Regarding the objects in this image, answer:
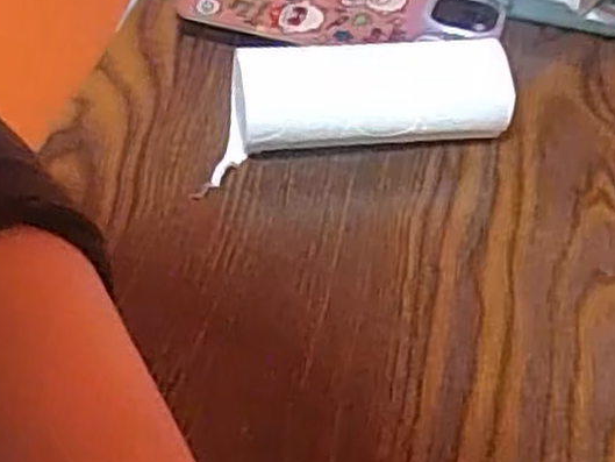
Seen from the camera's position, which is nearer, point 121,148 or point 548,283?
point 548,283

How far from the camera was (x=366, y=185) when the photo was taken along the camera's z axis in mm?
339

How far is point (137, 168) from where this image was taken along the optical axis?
34.0 cm

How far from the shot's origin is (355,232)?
0.323 metres

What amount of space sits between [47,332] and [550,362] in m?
0.156

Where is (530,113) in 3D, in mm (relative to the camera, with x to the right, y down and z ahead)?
(93, -49, 376)

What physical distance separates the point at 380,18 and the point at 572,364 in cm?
19.3

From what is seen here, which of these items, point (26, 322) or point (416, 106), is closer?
point (26, 322)

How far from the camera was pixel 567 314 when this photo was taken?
0.988 feet

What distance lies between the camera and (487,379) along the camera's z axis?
283mm

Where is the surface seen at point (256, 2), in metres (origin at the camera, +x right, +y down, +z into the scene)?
(-0.023, -0.105, 0.412)

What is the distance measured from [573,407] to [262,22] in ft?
0.727

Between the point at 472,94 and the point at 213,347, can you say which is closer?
the point at 213,347

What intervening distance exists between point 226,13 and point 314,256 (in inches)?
5.79

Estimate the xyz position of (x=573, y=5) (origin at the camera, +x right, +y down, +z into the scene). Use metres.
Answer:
(0.122, -0.104, 0.412)

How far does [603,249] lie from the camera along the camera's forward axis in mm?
324

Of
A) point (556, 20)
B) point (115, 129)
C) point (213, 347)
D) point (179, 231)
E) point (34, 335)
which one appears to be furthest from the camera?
point (556, 20)

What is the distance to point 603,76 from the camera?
1.309 ft

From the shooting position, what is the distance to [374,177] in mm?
342

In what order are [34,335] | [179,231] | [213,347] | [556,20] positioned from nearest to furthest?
[34,335], [213,347], [179,231], [556,20]

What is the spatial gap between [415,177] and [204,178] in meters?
0.080

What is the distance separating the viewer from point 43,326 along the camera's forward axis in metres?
0.215

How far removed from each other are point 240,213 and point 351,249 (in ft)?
0.148
